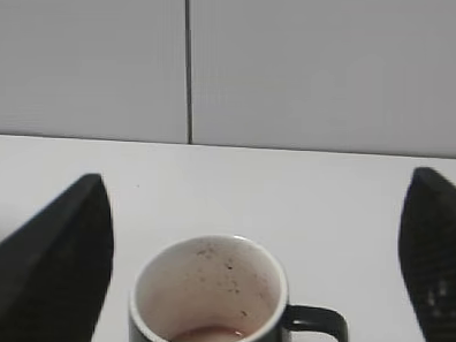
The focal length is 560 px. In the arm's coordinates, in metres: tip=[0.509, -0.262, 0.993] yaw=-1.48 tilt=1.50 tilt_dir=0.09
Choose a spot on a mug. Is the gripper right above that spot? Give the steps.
Mug: at (212, 328)
Where the gripper would land: below the image
Offset right in the image: about -0.029 m
Offset up in the image: about 0.146 m
Image right, in the arm's axes = (cos(yaw), sin(yaw)) = (cos(-1.48), sin(-1.48)) = (0.091, -0.996)
Image up, in the arm's axes = (-sin(yaw), cos(yaw)) = (0.996, 0.091)
Move = offset right * image right + offset up * image up = -0.029 * (0.091, -0.996) + 0.146 * (0.996, 0.091) = (0.143, 0.042) m
New position = tip + move = (0.509, -0.262) + (0.143, 0.042) = (0.652, -0.220) m
Distance to move = sqrt(0.143^2 + 0.042^2) = 0.149 m
Lined up (within 0.02 m)? 0.149 >= 0.02, so no
